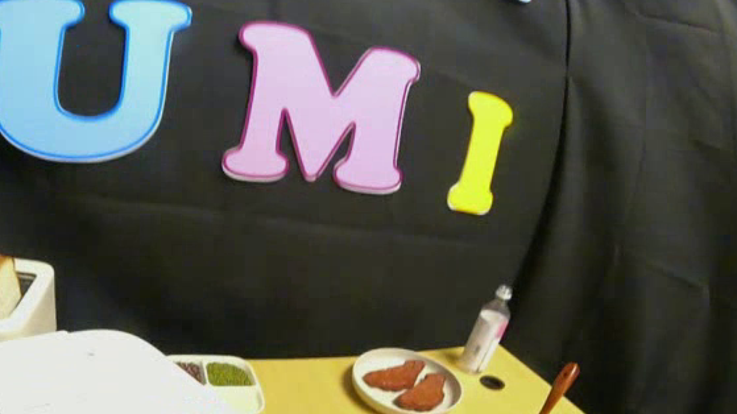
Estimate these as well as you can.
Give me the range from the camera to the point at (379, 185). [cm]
The depth is 80.1 cm.
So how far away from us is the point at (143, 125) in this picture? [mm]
That's 554 mm.
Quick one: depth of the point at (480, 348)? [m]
Its depth is about 0.784 m.
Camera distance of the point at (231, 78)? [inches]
Maybe 24.2 in.
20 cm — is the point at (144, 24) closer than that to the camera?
No
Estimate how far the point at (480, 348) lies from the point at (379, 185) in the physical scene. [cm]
Close to 41.0 cm.
